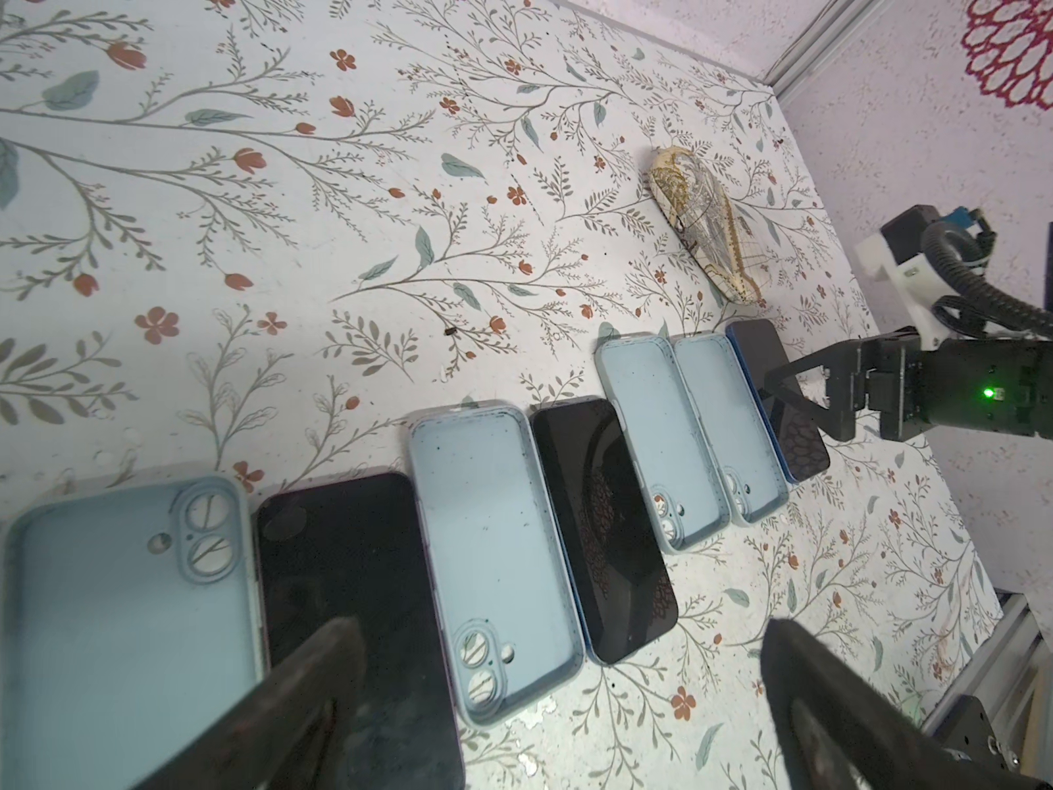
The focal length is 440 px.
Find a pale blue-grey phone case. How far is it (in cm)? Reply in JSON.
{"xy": [514, 643], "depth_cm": 23.5}
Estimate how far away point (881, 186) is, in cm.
62.8
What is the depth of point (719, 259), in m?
0.402
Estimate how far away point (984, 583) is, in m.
0.493
